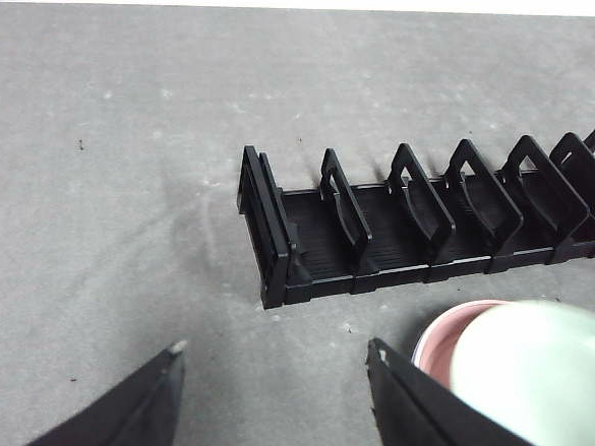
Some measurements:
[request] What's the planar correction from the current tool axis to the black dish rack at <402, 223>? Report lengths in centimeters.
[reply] right: 12.2 centimeters, down: 6.8 centimeters
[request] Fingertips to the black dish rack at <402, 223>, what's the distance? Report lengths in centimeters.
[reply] 35.7 centimeters
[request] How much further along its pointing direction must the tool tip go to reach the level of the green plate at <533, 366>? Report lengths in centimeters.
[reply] 22.7 centimeters
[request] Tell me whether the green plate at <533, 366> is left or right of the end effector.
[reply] right
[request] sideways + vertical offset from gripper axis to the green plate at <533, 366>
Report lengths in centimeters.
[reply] right: 21.6 centimeters, down: 16.3 centimeters
